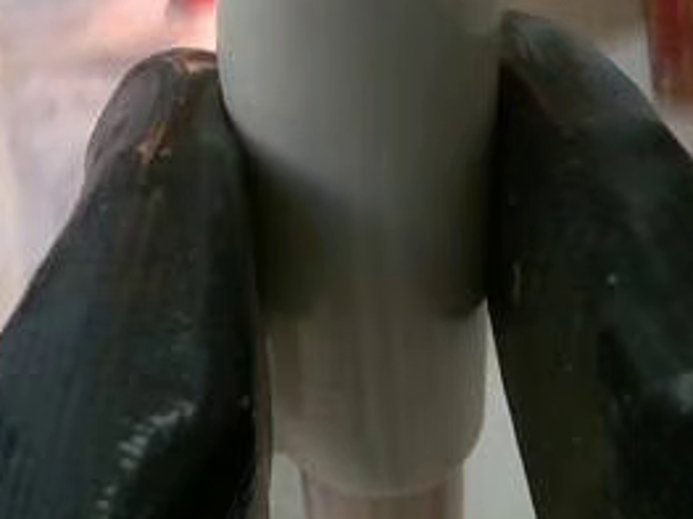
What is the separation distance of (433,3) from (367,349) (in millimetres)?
32

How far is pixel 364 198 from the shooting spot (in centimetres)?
7.9

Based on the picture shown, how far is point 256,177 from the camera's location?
8.1 cm

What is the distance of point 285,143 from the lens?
3.03 inches

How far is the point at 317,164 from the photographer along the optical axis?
77 millimetres

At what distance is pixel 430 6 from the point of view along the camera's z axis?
0.07 m

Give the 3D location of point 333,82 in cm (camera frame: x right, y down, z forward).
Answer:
(-0.1, -1.2, 7.2)

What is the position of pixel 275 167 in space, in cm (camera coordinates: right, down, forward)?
(-0.5, -0.7, 7.9)

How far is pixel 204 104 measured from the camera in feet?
0.26

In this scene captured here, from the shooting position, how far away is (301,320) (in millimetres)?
90

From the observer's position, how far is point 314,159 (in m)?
0.08

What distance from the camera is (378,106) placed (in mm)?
74

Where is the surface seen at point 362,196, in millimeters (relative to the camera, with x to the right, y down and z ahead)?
(1, -5, 79)
